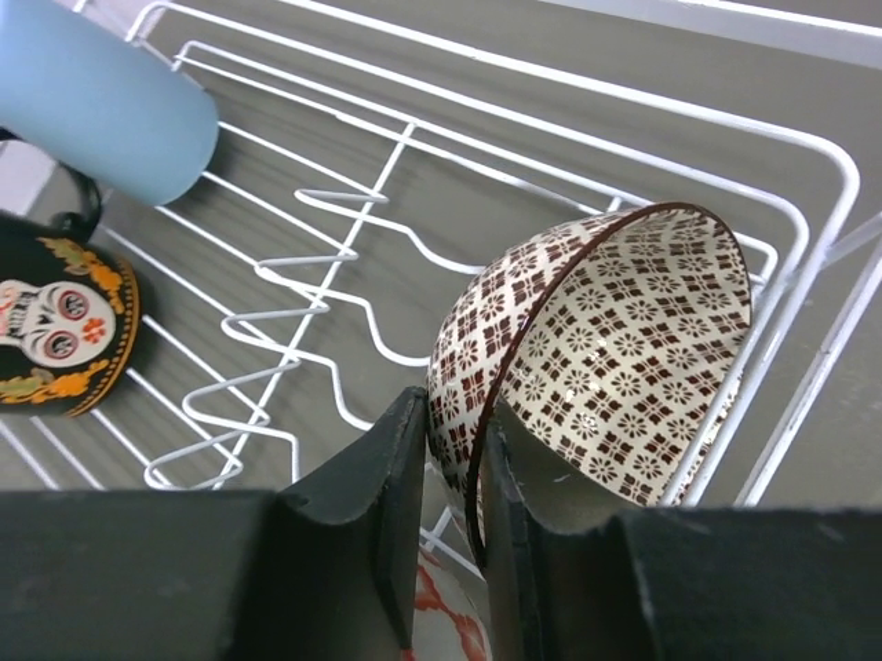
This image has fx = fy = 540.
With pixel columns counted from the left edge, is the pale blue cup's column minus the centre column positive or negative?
negative

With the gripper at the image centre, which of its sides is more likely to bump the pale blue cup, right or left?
left

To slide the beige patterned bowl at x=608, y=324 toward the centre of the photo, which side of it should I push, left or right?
right

